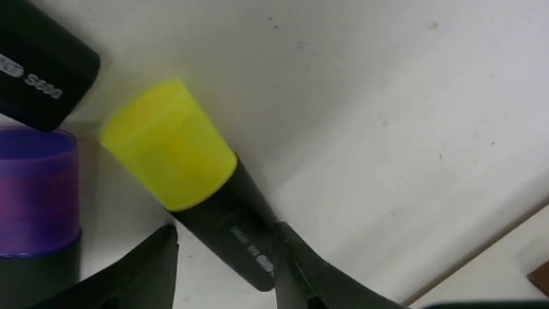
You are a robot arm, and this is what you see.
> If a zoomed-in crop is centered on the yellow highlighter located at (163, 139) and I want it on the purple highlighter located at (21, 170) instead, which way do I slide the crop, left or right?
left
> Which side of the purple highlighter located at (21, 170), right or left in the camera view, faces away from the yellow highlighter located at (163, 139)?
left
